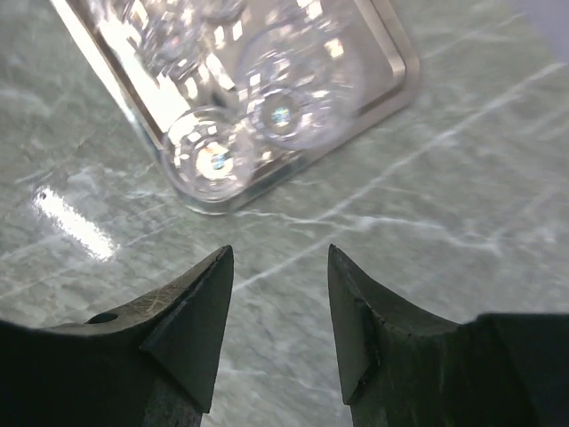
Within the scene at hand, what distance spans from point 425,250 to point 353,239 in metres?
0.075

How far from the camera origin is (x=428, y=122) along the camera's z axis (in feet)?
1.123

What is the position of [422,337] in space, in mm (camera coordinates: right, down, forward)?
(15, 15, 41)

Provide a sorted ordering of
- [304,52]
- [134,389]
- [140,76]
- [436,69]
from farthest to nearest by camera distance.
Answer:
[436,69], [304,52], [140,76], [134,389]

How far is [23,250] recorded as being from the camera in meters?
0.287

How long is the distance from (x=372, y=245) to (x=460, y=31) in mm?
231

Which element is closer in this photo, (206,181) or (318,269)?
(206,181)

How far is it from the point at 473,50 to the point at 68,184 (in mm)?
399

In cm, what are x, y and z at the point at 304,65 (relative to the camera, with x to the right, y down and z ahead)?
(1.2, -13.4, 32.0)

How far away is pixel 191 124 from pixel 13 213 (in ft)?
0.534

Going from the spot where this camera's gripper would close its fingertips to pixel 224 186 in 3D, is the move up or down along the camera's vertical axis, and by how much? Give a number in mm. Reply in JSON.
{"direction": "up", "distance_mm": 41}

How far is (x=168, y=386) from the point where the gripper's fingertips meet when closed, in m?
0.080

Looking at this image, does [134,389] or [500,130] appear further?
[500,130]

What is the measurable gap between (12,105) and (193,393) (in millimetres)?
310

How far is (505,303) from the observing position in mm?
361

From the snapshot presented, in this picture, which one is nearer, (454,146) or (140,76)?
(140,76)

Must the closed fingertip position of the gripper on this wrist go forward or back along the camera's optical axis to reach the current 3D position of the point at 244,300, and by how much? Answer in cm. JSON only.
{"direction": "forward", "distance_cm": 16.8}

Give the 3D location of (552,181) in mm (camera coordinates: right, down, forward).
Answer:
(277, -32, 367)

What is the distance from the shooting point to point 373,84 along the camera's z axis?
33.0cm

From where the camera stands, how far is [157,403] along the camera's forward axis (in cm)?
7.1

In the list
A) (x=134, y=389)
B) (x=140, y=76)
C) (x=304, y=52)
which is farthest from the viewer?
(x=304, y=52)

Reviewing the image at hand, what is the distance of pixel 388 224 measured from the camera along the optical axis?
338mm

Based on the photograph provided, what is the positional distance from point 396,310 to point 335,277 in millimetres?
43

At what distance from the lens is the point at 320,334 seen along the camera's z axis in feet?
1.080

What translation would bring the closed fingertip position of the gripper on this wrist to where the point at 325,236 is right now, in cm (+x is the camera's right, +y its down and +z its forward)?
(3.8, 0.5, 17.9)

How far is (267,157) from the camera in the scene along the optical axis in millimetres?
315

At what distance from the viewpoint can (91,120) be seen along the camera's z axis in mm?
293
